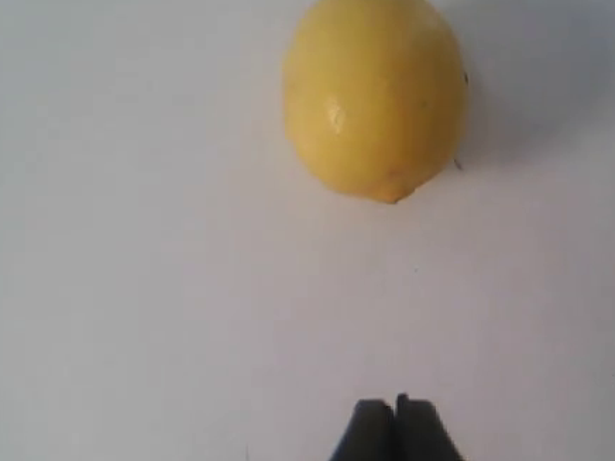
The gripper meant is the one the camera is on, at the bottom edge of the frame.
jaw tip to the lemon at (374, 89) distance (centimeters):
11
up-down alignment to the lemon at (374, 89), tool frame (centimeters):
up by 5
